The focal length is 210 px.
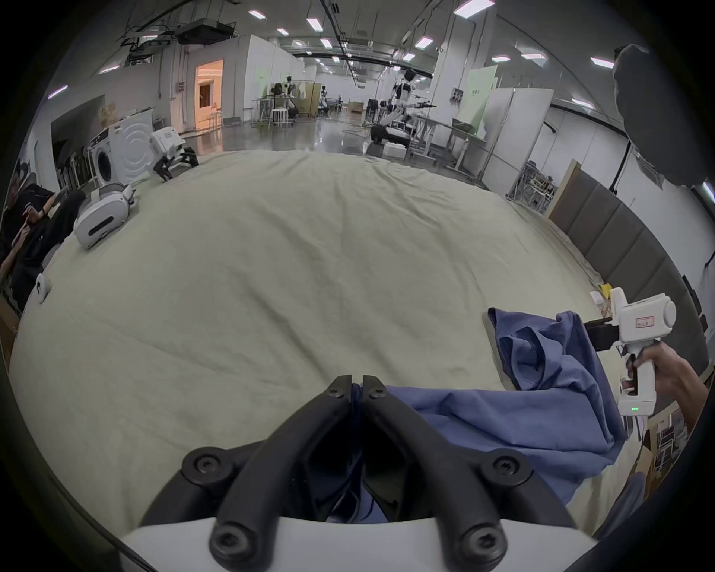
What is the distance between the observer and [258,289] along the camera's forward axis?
22.1 cm

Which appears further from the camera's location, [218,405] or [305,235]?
[305,235]

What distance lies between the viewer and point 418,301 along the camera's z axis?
0.252m

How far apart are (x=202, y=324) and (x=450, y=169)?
3853 millimetres

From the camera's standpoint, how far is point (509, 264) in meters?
0.368

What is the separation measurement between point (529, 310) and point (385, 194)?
15.23 inches

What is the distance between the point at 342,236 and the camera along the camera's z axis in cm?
31.4

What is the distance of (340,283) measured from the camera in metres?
0.249

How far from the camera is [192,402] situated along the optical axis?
12.8 centimetres

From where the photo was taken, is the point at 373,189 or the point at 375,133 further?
the point at 375,133

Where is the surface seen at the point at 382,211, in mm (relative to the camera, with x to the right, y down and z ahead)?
(48, -147, 393)

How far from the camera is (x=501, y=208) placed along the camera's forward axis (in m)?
0.621

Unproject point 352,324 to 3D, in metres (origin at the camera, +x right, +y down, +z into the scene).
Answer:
(-0.006, 0.039, 0.215)

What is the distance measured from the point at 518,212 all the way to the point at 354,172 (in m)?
0.669

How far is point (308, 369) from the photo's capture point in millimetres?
175

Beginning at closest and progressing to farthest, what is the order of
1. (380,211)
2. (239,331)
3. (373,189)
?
(239,331) < (380,211) < (373,189)

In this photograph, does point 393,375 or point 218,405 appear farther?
point 393,375

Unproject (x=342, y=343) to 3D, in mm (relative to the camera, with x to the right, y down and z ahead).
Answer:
(-15, 55, 198)

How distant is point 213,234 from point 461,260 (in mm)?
407

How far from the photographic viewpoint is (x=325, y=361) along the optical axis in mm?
183

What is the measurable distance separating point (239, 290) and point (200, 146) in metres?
4.638

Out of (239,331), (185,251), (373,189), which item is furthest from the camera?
(373,189)

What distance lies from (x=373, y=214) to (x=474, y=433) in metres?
0.365
